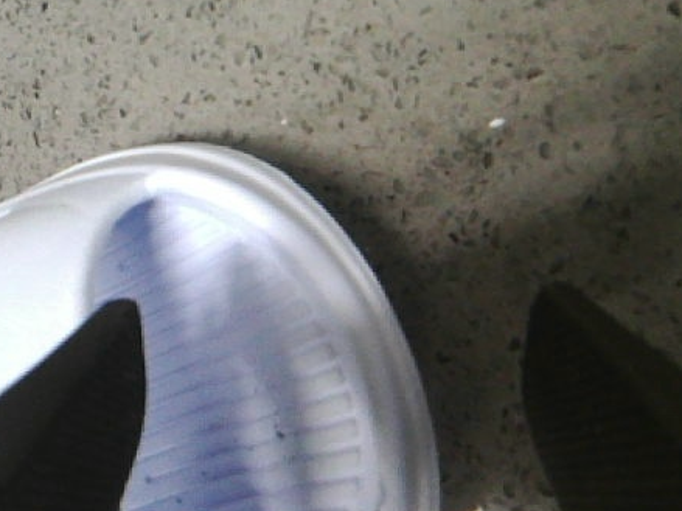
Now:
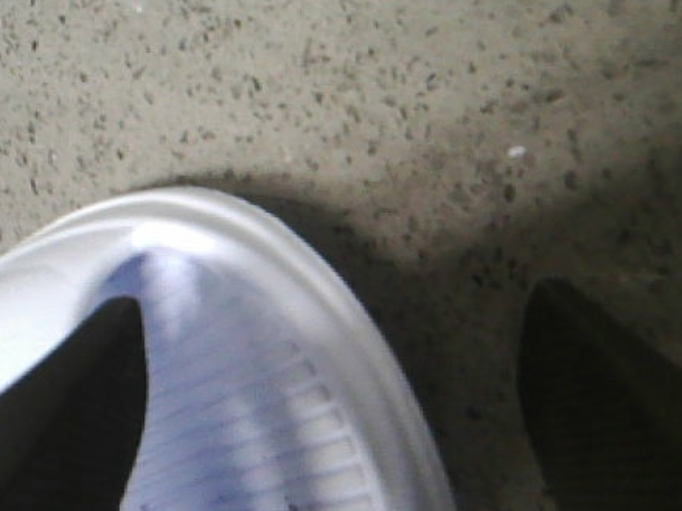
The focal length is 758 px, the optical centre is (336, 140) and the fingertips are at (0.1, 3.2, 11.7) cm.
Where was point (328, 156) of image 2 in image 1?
[322, 121]
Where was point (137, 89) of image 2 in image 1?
[143, 52]
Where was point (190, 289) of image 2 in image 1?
[196, 233]
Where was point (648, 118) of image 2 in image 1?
[617, 97]
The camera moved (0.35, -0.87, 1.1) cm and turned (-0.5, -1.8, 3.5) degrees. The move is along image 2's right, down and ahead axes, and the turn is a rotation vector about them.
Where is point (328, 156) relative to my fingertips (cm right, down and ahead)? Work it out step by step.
In image 1: (322, 121)
Lens distortion: small
Corrected for the turn = (322, 121) rotated by (0.5, 1.8, -3.5) degrees = (344, 115)
Shift in y = 115 - 156 = -41 px
Pixels from centre = 115 - 140 = -25 px
Depth = (focal length * move down - pixels from centre * move ahead) / shift = (758 * (-0.87) - (-25) * 1.1) / (-41) = (-659.46 - (-27.5)) / (-41) = -631.96 / (-41) = 15.4 cm
Right of the camera = (x - centre x) * depth / focal length = (328 - 336) * 15.4 / 758 = -0.2 cm
Down from the camera = (y - centre y) * depth / focal length = (156 - 140) * 15.4 / 758 = 0.3 cm
From the fingertips = (right, down, depth) - fingertips = (-0.2, 0.3, 15.4) - (0.1, 3.2, 11.7) = (-0.3, -2.9, 3.7) cm
If I closed now, would that point be between the fingertips? no
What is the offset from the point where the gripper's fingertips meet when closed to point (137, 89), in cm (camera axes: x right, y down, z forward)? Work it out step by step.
In image 1: (143, 52)
Lens distortion: small
Corrected for the turn = (143, 52) rotated by (0.5, 1.8, -3.5) degrees = (163, 57)
Shift in y = 57 - 89 = -32 px
Pixels from centre = 57 - 140 = -83 px
Depth = (focal length * move down - pixels from centre * move ahead) / shift = (758 * (-0.87) - (-83) * 1.1) / (-32) = (-659.46 - (-91.3)) / (-32) = -568.16 / (-32) = 17.8 cm
Right of the camera = (x - centre x) * depth / focal length = (137 - 336) * 17.8 / 758 = -4.7 cm
Down from the camera = (y - centre y) * depth / focal length = (89 - 140) * 17.8 / 758 = -1.2 cm
From the fingertips = (right, down, depth) - fingertips = (-4.7, -1.2, 17.8) - (0.1, 3.2, 11.7) = (-4.8, -4.4, 6.1) cm
If I closed now, would that point be between the fingertips? no
